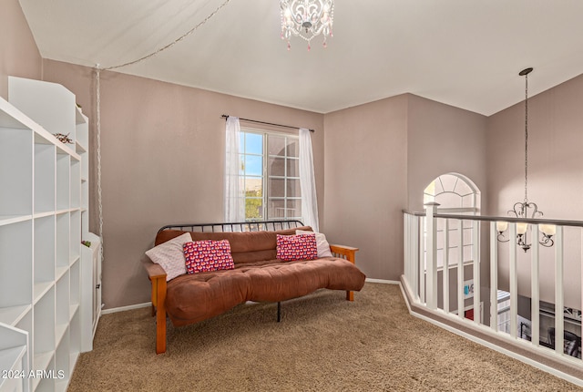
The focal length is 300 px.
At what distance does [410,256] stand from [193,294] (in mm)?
2357

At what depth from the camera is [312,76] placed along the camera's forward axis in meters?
3.35

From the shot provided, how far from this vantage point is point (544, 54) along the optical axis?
3.32m

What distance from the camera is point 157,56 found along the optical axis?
2.77 metres

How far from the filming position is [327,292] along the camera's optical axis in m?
3.46

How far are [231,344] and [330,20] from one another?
93.6 inches

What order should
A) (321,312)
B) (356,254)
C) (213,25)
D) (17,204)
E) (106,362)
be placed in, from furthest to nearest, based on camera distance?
(356,254), (321,312), (213,25), (106,362), (17,204)

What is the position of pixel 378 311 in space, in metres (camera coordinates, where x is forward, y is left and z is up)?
(2.91, -0.85, -1.12)

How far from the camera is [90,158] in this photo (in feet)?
9.45

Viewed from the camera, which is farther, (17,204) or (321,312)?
(321,312)

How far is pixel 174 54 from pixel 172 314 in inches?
88.7

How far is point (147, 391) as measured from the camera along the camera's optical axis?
1733 mm

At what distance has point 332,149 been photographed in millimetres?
4434

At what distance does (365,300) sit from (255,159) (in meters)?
2.15

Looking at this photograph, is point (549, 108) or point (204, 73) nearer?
point (204, 73)

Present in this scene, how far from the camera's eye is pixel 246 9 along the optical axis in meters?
2.29

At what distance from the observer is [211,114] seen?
353cm

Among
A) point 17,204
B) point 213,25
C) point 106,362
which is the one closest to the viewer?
point 17,204

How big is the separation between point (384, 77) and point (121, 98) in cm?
285

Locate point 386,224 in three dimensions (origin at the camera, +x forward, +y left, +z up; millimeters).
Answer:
(3951, -1257, -379)

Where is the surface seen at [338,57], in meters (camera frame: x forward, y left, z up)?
(3.01, -0.47, 1.39)

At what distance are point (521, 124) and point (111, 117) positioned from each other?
5635mm

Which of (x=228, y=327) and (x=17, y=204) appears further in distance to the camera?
(x=228, y=327)
